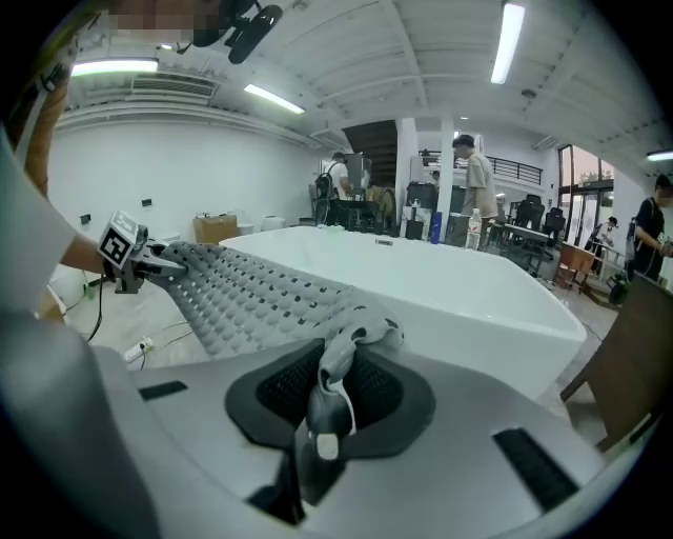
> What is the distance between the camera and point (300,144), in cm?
341.8 cm
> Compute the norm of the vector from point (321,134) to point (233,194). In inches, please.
93.7 in
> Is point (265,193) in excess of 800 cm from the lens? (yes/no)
No
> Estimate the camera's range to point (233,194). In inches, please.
109.4 in
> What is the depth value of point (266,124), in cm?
251.4 cm
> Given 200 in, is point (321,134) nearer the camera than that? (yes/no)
Yes
